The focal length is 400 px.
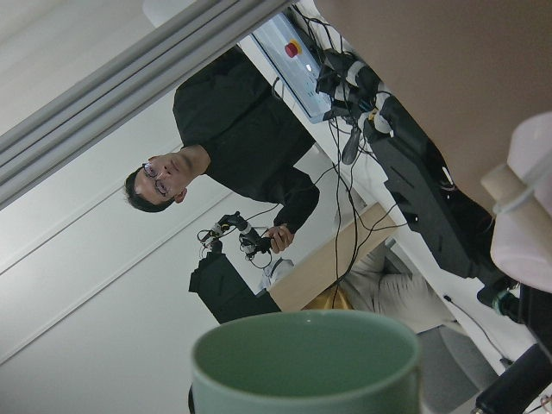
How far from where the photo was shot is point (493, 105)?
39.6cm

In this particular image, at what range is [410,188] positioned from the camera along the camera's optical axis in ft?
2.011

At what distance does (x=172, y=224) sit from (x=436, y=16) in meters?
2.154

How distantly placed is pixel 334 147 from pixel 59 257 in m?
1.898

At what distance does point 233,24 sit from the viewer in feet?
1.629

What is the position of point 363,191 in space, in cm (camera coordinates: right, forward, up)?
(25.3, 116.5, 5.3)

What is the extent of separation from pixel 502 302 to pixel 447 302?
0.555 metres

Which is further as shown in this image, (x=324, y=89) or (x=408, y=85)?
(x=324, y=89)

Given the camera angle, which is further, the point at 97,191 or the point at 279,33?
the point at 97,191

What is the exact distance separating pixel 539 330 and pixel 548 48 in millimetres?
377

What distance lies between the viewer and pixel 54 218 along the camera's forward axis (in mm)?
2329

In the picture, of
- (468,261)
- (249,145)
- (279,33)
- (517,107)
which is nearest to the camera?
(517,107)

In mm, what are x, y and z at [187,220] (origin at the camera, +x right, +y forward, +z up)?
(-528, 2385, -65)

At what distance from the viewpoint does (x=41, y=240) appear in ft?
7.589

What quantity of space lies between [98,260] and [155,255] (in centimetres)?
32.5

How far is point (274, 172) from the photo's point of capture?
150.1 centimetres

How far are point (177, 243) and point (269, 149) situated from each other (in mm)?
1128

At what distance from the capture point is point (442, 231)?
59.8 centimetres

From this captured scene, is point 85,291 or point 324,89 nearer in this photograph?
point 324,89

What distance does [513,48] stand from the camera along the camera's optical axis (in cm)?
33.7

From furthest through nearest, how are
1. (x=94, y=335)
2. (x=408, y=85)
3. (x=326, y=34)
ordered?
(x=94, y=335), (x=326, y=34), (x=408, y=85)

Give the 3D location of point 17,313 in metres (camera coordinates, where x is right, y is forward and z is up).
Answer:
(-1.468, 2.266, -0.591)

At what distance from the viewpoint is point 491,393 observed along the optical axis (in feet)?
2.748
